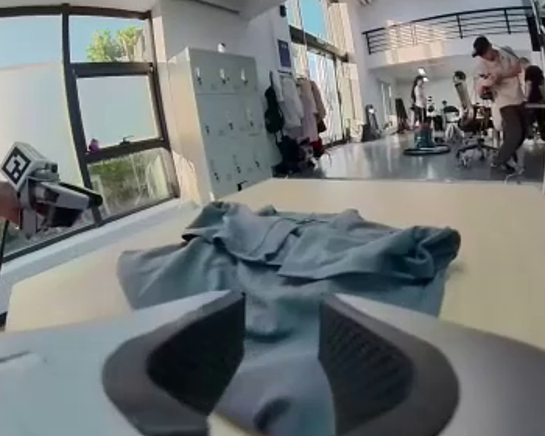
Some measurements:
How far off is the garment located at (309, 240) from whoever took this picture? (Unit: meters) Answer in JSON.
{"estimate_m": 0.38}
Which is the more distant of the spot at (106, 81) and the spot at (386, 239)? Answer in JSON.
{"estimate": "spot at (106, 81)"}
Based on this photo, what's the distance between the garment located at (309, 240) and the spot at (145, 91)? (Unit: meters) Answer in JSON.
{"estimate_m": 2.67}
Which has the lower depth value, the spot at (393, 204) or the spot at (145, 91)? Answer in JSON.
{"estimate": "spot at (393, 204)"}
